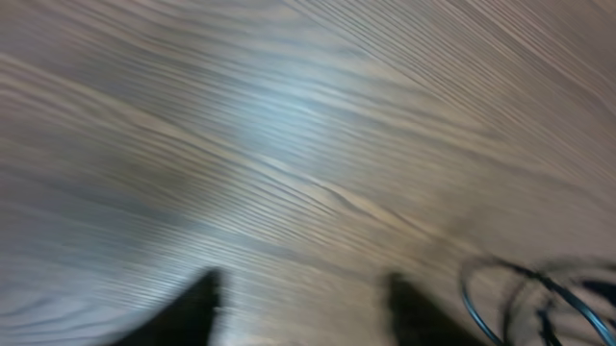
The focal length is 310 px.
Compute the depth of the spot at pixel <133, 252> in camera coordinates.
Answer: Roughly 253 millimetres from the viewpoint.
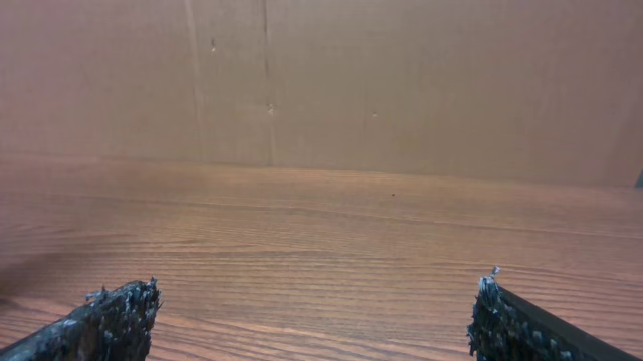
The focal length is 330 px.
Compute the depth of the spot at pixel <100, 27> in camera coordinates.
Answer: Roughly 592 millimetres from the viewpoint.
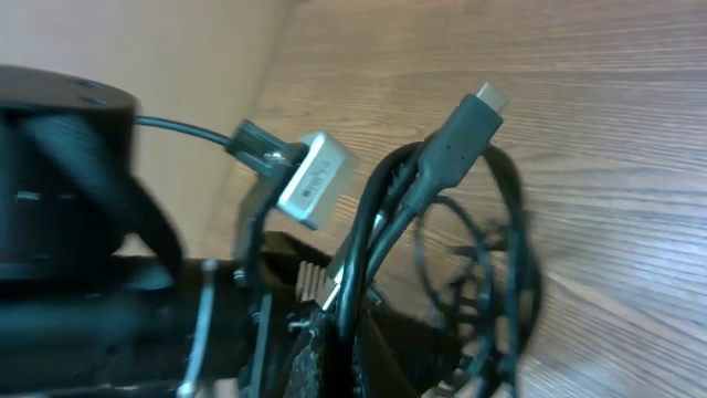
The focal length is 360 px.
Compute the depth of the spot at pixel <654, 32> in camera coordinates.
Answer: Roughly 342 millimetres from the viewpoint.
